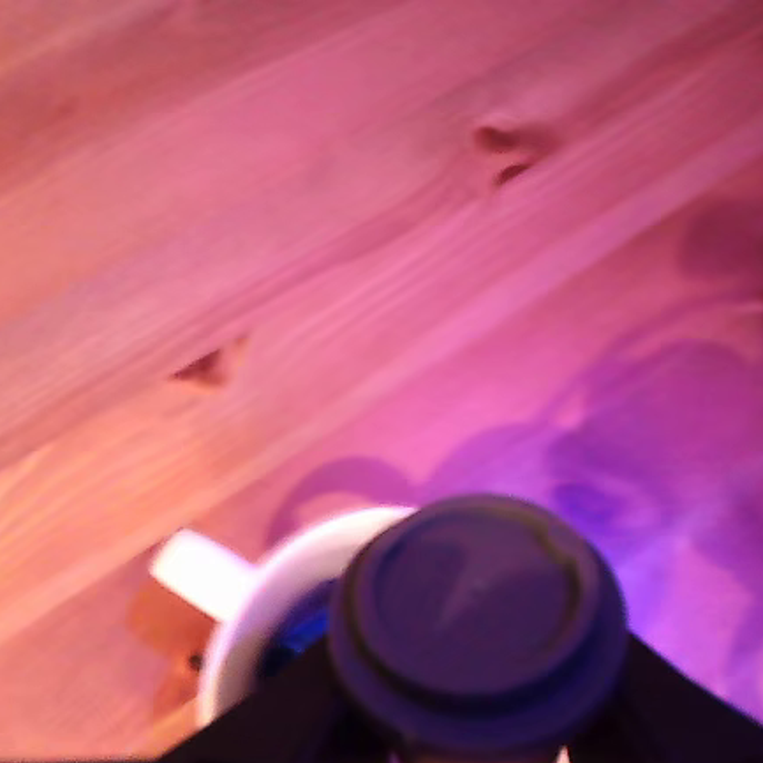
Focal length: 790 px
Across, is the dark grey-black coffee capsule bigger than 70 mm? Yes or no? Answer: no
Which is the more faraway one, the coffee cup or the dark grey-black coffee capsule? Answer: the coffee cup
